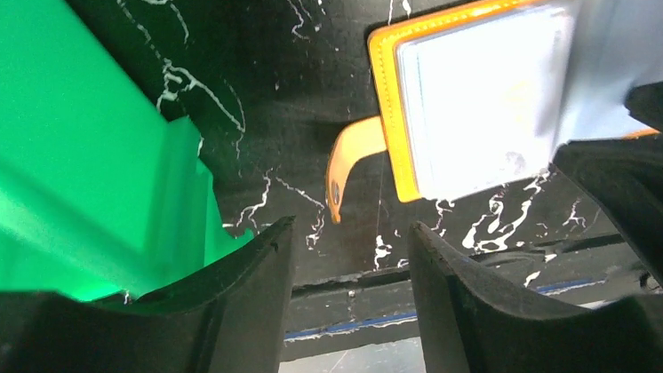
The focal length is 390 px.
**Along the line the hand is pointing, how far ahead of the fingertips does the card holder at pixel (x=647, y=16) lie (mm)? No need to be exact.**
63 millimetres

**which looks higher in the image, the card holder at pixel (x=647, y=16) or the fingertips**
the card holder at pixel (x=647, y=16)

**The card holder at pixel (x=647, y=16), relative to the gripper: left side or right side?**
right

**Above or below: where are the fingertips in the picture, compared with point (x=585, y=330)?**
above

